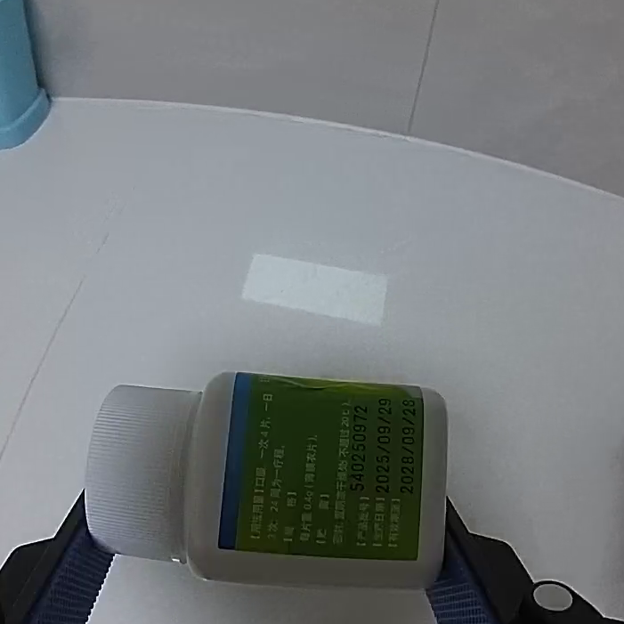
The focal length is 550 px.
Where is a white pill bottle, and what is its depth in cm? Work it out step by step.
Position in the image: (251, 477)
Endpoints: (87, 465), (445, 493)
Size in pixels = sqrt((445 - 87)^2 + (493 - 465)^2) = 359 px
Real size ≈ 6.7 cm
Distance from the camera = focal length * real size / size in pixels = 550 * 6.7 / 359 = 10.3 cm
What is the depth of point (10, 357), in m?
0.305
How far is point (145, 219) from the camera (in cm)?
36.4
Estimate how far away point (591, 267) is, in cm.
35.5
